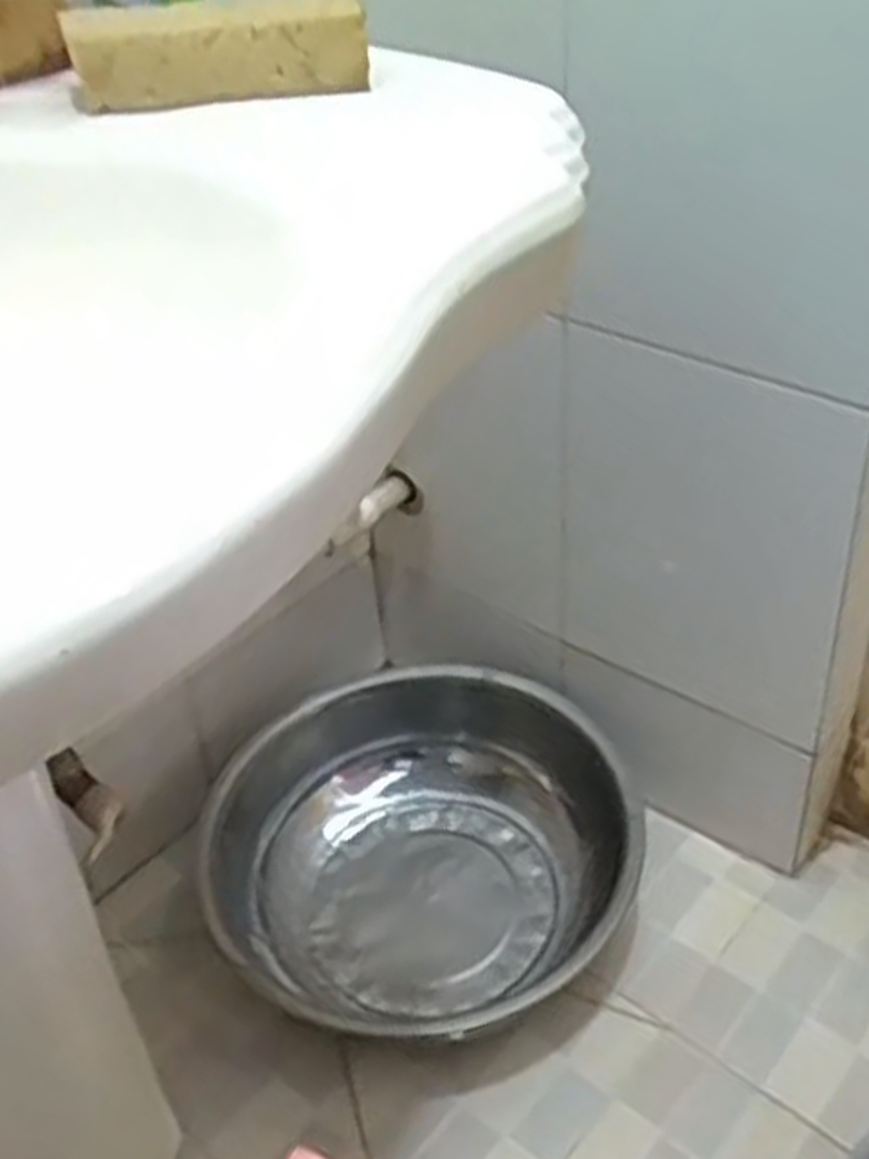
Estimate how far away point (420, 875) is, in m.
0.997
